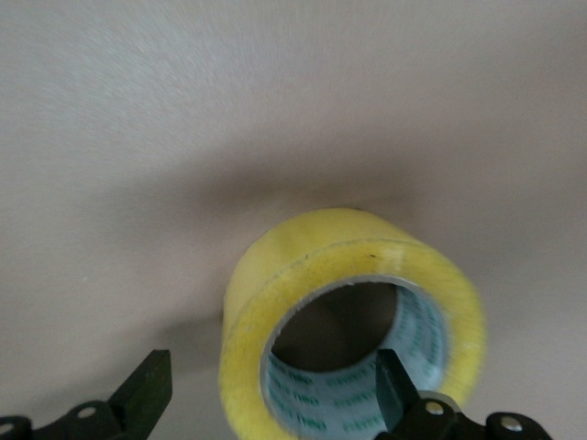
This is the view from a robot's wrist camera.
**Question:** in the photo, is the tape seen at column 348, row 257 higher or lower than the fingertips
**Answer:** The tape seen at column 348, row 257 is higher in the photo.

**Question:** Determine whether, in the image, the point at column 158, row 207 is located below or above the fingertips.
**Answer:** The point at column 158, row 207 appears above the fingertips in the image.

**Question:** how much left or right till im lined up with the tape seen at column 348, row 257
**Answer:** From here, 2.9 centimeters to the right.

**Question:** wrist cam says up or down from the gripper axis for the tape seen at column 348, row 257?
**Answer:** Needs to go up.

